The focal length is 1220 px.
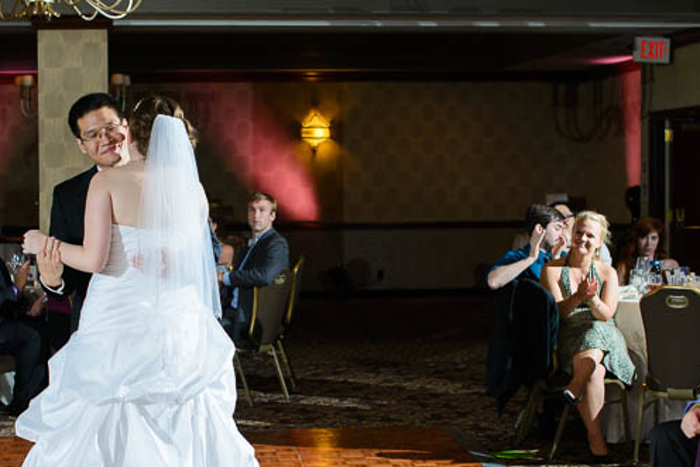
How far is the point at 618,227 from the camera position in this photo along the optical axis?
585 inches

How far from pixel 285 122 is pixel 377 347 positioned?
17.7ft

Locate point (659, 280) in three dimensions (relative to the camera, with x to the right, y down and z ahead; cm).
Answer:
(178, 27, 713)

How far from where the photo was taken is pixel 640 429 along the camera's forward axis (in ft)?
19.2

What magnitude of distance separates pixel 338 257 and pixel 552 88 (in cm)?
346

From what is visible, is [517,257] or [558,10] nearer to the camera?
[517,257]

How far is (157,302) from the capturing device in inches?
154

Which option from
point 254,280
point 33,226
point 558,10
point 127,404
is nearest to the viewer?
point 127,404

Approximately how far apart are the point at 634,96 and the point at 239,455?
36.7ft

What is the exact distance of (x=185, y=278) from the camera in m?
3.97

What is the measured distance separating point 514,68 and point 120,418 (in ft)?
38.3

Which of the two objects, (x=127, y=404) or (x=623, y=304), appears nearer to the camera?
(x=127, y=404)

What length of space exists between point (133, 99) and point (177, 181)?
36.5 ft

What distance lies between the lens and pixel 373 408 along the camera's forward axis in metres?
7.61

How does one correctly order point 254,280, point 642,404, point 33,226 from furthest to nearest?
point 33,226, point 254,280, point 642,404

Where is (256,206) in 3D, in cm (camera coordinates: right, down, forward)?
(-58, -17, 760)

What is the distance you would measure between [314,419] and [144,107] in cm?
351

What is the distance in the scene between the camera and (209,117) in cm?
1513

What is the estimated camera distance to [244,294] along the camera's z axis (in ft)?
24.9

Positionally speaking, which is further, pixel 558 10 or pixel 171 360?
pixel 558 10

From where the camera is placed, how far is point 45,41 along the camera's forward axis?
9.74 metres

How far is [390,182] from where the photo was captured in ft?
50.7

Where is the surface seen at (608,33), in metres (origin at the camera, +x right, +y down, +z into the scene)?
(2.23, -1.72, 10.70)
